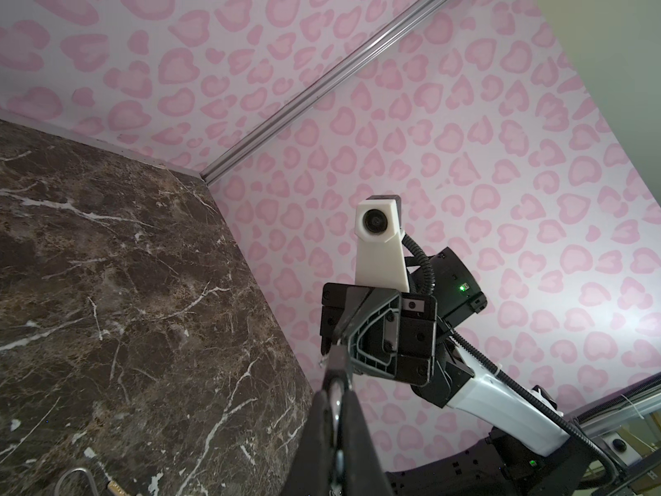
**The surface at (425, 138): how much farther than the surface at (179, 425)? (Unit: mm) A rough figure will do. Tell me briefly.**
Looks like 353 mm.

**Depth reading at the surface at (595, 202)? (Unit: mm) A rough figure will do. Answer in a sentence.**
The surface at (595, 202) sits about 668 mm away.

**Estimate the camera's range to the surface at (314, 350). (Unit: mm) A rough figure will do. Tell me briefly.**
Maybe 813 mm.

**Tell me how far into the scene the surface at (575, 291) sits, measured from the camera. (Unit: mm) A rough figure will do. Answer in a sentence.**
I'd say 680 mm.

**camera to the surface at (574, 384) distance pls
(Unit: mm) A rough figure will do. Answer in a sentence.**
It's 683 mm away.

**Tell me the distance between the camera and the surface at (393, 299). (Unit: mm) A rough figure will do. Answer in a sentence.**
The camera is 225 mm from the surface at (393, 299).

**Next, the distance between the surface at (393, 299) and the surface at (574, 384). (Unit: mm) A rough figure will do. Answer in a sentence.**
It's about 771 mm.

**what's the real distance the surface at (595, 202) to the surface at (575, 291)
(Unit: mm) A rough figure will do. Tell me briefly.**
Best guess: 208 mm.

